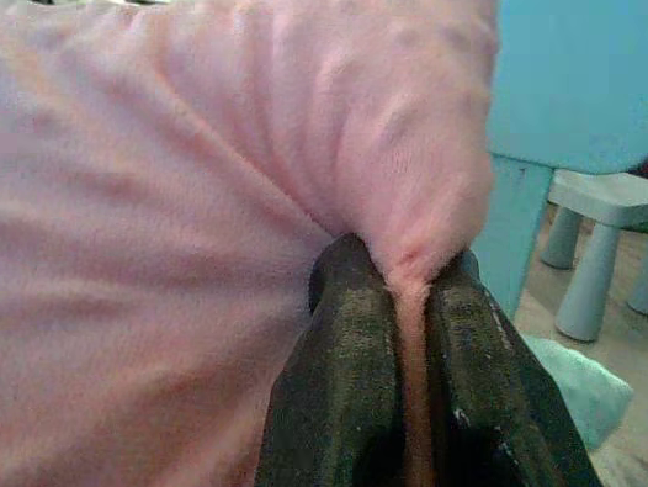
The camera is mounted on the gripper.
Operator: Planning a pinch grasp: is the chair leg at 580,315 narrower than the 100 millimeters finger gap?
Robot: Yes.
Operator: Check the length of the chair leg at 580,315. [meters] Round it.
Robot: Estimated 0.24 meters.
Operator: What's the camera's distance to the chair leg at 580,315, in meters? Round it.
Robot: Somewhere near 1.01 meters.
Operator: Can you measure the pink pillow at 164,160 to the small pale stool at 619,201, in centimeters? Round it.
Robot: Roughly 101 centimeters in a straight line.
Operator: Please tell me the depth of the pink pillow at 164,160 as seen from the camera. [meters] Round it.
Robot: It's about 0.11 meters away.
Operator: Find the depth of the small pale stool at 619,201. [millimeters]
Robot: 951 millimeters, roughly.
